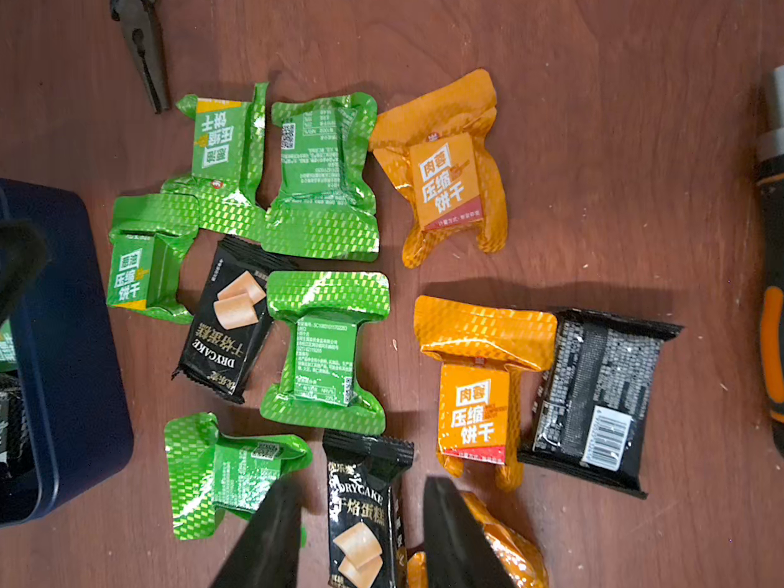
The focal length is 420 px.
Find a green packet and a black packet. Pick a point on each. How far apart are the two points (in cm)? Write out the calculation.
Green packet: at (324, 303), depth ≈ 22.4 cm
Black packet: at (593, 394), depth ≈ 18.7 cm
Offset in the image plane ≈ 12.9 cm
Depth offset = 22.4 - 18.7 = 3.7 cm
Straight-line distance = √(offset in the image plane² + depth offset²) = √(12.9² + 3.7²) = 13.4 cm
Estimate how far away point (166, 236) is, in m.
0.249
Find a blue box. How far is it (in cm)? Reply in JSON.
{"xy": [75, 402], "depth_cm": 24.4}
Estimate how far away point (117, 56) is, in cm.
27.7
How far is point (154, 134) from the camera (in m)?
0.268
